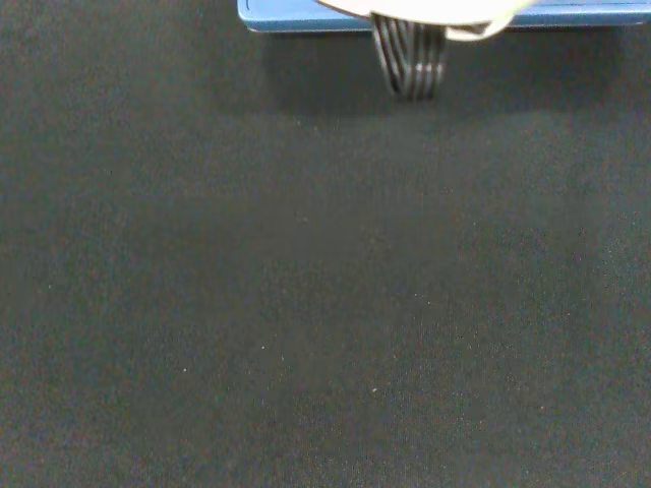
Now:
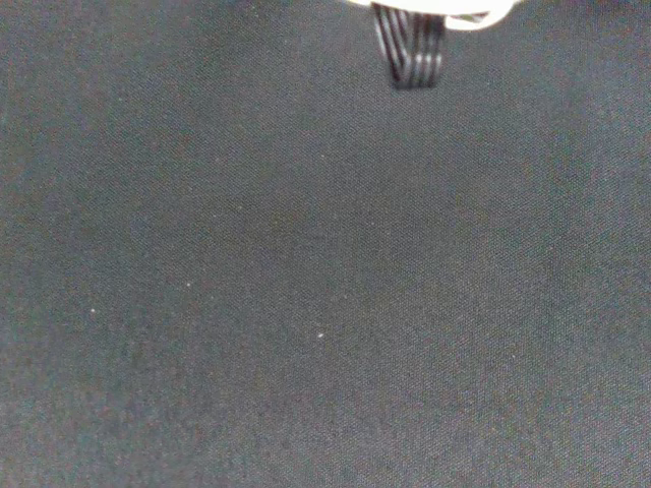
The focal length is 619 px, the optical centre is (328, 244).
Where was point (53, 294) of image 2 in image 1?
[152, 357]
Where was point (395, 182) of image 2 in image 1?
[432, 261]
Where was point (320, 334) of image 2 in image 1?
[374, 389]
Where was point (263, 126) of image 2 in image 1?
[323, 218]
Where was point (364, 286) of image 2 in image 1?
[410, 347]
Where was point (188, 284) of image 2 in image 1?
[263, 347]
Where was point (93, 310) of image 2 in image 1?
[184, 370]
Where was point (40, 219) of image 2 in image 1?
[144, 296]
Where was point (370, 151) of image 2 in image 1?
[411, 236]
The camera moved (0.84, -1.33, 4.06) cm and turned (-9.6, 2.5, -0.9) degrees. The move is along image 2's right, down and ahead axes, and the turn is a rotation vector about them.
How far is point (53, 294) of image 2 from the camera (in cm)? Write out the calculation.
Match in image 1: (152, 357)
Lens distortion: small
With the camera's turn undone = (152, 357) rotated by (9.6, -2.5, 0.9) degrees = (125, 250)
Disparity in x = 125 − 53 = 72 px
Pixels from centre = 125 − 328 = -203 px
Depth = (focal length × move right − pixels from centre × move ahead) ÷ disparity = (619 × 0.84 − (-203) × 4.06) ÷ 72 = (519.96 − (-824.18)) ÷ 72 = 1344.14 ÷ 72 = 18.7 cm
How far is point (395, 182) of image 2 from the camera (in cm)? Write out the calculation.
Match in image 1: (432, 261)
Lens distortion: small
With the camera's turn undone = (432, 261) rotated by (9.6, -2.5, 0.9) degrees = (406, 158)
Disparity in y = 158 − 182 = -24 px
Pixels from centre = 158 − 244 = -86 px
Depth = (focal length × move down − pixels from centre × move ahead) ÷ disparity = (619 × (-1.33) − (-86) × 4.06) ÷ (-24) = (-823.27 − (-349.16)) ÷ (-24) = -474.11 ÷ (-24) = 19.8 cm
